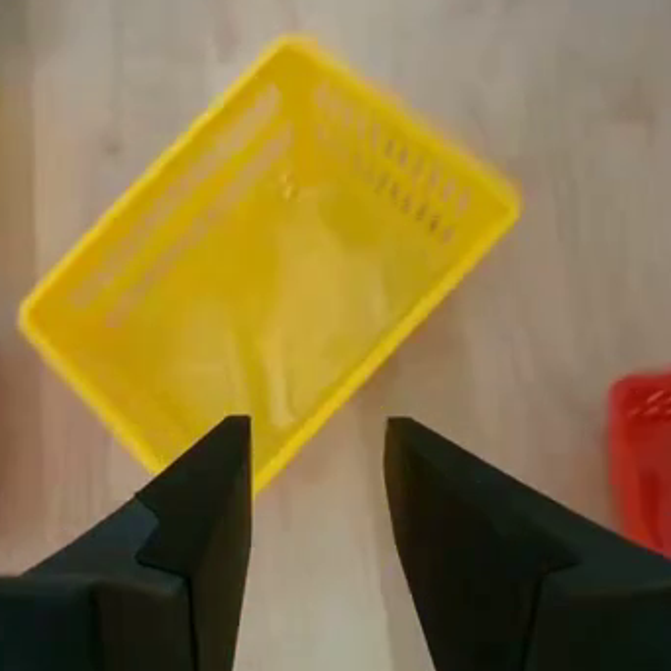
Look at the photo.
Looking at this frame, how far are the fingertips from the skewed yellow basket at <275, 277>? The fingertips are 173 millimeters from the skewed yellow basket at <275, 277>.
